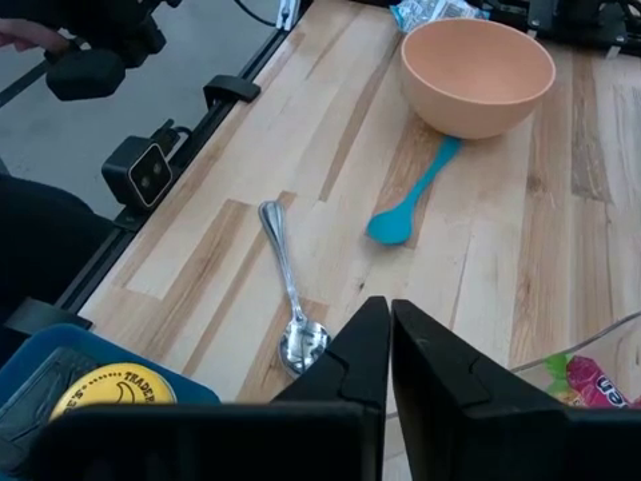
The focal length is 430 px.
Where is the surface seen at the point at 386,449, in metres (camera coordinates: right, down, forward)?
(0.043, 0.136, 0.277)

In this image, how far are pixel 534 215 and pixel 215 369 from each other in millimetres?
307

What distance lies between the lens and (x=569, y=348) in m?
0.314

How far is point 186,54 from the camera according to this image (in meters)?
2.081

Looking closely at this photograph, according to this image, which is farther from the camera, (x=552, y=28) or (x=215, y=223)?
(x=552, y=28)

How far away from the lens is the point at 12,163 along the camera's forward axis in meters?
1.664

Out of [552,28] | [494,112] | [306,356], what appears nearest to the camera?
[306,356]

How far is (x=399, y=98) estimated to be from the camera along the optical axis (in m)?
0.494

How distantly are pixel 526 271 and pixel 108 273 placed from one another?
34.5cm

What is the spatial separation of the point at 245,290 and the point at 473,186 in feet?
0.777

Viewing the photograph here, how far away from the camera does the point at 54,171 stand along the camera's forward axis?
163.6 centimetres

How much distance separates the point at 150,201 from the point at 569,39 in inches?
21.89

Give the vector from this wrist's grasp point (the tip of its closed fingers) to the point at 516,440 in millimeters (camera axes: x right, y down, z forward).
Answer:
(1, 1, -67)

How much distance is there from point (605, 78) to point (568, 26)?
9.0 cm

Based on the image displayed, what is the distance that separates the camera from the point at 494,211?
0.393 meters

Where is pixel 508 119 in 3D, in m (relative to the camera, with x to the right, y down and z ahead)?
(0.177, -0.114, 0.396)

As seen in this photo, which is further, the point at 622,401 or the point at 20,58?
the point at 20,58

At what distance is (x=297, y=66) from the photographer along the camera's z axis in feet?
1.742

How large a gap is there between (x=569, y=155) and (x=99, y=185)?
1.560 meters

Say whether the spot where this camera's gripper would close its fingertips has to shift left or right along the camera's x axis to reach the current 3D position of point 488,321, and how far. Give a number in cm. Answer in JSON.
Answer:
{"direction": "right", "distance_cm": 11.3}

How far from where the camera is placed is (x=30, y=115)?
1.829 metres

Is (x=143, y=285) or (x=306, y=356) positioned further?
(x=143, y=285)

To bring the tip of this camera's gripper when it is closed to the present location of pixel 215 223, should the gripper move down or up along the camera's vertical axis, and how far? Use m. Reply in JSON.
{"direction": "up", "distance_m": 0.034}

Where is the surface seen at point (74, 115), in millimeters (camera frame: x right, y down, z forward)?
(-1000, -509, 1825)

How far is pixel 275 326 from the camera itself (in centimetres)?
33.0

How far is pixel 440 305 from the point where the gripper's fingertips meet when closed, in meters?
0.245

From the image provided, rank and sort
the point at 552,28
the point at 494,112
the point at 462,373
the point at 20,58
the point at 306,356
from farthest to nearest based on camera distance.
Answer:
the point at 20,58, the point at 552,28, the point at 494,112, the point at 306,356, the point at 462,373
